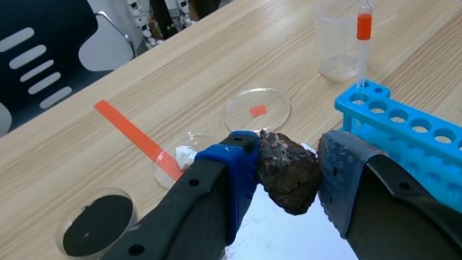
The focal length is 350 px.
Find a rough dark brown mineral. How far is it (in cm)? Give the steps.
Pixel: (288, 170)
Edges: (258, 156), (316, 193)
Apparent size = sqrt((316 - 258)^2 + (193 - 156)^2) = 69 px
Real size ≈ 2.6 cm
Depth = focal length * real size / apparent size = 350 * 2.6 / 69 = 13.2 cm
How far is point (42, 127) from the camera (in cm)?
54.7
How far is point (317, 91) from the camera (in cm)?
49.4
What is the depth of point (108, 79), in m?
0.614
